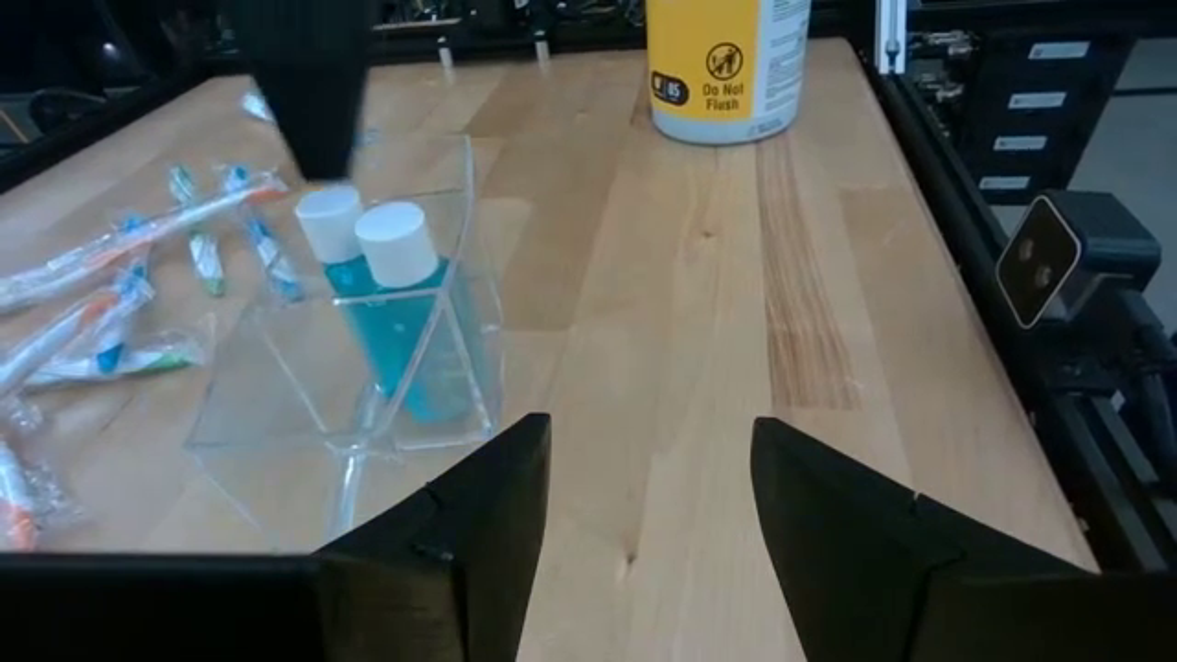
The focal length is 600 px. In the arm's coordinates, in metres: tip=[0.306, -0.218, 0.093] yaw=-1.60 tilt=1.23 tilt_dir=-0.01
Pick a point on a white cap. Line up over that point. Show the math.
White cap: pixel (394, 238)
Spot straight below the gripper: below the image
Gap right in the image: about -0.079 m
Gap up in the image: about 0.104 m
Image right, in the arm's axes = (cos(yaw), sin(yaw)) = (cos(-1.60), sin(-1.60)) = (-0.029, -1.000)
Image up, in the arm's axes = (-sin(yaw), cos(yaw)) = (1.000, -0.029)
Move = gap right * image right + gap up * image up = -0.079 * (-0.029, -1.000) + 0.104 * (1.000, -0.029) = (0.106, 0.076) m
Target = tip + move = (0.306, -0.218) + (0.106, 0.076) = (0.412, -0.142) m
Length of the move = sqrt(0.106^2 + 0.076^2) = 0.130 m
Lined up before moving (within 0.02 m)? 0.130 >= 0.02, so no
